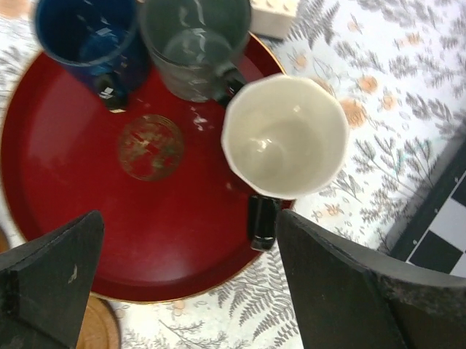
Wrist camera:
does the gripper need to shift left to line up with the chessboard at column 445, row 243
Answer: No
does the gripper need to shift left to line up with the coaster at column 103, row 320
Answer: Yes
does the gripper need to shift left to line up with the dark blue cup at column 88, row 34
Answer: Yes
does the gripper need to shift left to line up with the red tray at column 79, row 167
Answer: Yes
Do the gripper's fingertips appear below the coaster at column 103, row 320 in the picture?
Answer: No
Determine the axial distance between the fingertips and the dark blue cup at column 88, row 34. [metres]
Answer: 0.232 m
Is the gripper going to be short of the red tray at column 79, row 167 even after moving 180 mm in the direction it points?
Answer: No
